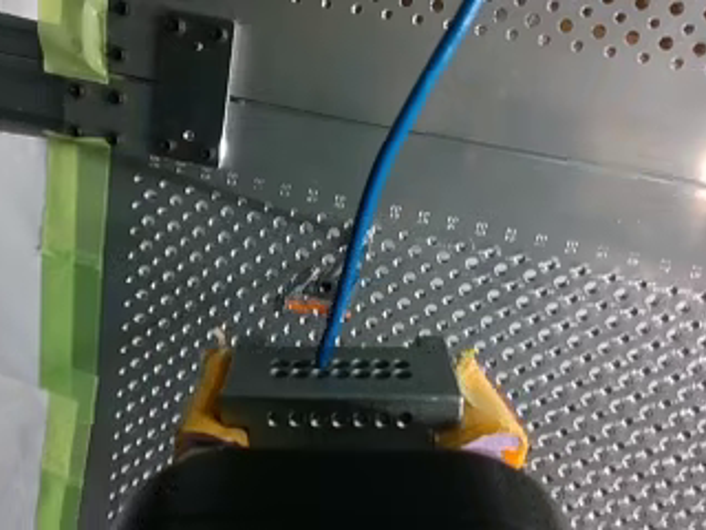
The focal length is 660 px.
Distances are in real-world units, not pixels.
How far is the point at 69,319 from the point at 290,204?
0.688 ft

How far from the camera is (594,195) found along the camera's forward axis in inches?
17.34

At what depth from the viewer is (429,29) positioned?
431mm

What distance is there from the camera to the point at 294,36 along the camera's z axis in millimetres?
445

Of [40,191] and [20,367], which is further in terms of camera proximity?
[20,367]

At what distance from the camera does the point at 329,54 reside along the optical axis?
0.444m

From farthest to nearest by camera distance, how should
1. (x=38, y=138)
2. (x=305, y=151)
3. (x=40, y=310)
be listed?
(x=40, y=310) → (x=38, y=138) → (x=305, y=151)

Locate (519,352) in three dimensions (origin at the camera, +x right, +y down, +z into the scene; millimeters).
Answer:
(118, 62, 475)

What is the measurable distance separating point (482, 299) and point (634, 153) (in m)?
0.134

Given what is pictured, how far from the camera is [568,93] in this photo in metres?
0.428

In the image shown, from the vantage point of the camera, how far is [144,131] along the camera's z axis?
477mm

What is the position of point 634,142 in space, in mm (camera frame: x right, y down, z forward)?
(177, -77, 429)

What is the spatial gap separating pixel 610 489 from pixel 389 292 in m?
0.217

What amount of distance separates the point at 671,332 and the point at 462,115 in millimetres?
203

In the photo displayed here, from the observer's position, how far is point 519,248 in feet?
1.498

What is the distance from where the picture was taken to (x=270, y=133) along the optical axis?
464 mm

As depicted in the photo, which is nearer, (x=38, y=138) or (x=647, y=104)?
(x=647, y=104)

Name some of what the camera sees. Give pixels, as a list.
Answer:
- orange-tipped clip (307,303)
- blue cable (380,186)
- dark connector (340,383)
